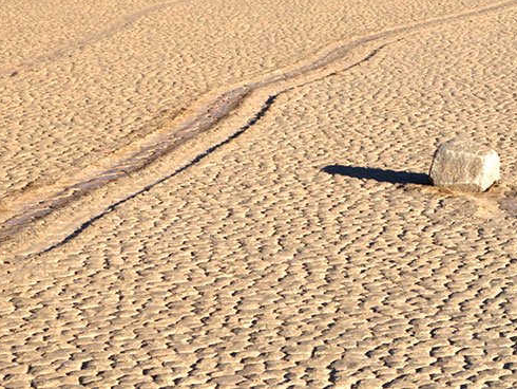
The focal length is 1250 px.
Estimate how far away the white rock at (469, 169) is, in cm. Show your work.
Edges: (430, 165), (500, 165)
Actual span ~ 31.3 cm
Apparent span = 500 - 430 = 70 px
Depth = focal length * actual span / apparent span = 1250 * 31.3 / 70 = 558.9 cm
